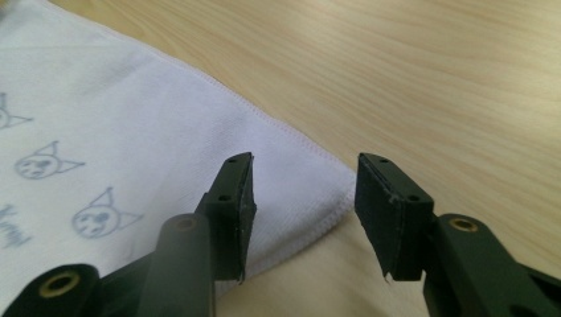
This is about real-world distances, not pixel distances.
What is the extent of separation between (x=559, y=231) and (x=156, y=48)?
0.823ft

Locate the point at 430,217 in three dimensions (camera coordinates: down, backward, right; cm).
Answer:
(1.4, -6.9, 3.6)

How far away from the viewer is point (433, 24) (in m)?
0.19

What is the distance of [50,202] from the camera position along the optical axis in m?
0.13

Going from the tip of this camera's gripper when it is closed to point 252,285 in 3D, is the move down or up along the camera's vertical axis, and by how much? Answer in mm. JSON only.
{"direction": "down", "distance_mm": 49}

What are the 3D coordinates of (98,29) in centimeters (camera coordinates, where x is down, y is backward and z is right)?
(-10.0, -22.1, -14.1)

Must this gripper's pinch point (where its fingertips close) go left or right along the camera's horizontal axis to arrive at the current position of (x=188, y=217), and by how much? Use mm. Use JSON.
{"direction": "left", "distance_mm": 31}

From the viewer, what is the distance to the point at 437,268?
0.07 m

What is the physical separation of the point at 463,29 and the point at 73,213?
0.24 m

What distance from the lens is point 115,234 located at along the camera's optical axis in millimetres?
116

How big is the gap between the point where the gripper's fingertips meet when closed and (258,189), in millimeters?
20

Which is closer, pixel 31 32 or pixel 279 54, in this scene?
pixel 279 54

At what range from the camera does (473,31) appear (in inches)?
7.20

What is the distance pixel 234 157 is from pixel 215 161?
4.4cm

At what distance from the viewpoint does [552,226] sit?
121 millimetres

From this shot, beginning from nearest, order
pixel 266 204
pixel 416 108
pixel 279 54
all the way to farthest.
1. pixel 266 204
2. pixel 416 108
3. pixel 279 54

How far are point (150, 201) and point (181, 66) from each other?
10.3cm

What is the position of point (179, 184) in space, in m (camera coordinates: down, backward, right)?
(0.012, -0.130, -0.046)

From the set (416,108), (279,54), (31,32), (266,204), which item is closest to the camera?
(266,204)

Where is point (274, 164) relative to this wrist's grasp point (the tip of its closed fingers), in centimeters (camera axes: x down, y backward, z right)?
(-0.4, -1.8, -1.1)

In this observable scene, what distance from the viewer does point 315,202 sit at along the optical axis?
11.0 cm

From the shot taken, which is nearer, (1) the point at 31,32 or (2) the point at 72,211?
(2) the point at 72,211

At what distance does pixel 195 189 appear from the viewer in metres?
0.13

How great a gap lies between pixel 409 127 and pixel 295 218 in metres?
0.09

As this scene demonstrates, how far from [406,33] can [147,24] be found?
192 mm

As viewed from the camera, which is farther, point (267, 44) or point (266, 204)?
point (267, 44)

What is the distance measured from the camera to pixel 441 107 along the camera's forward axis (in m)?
0.16
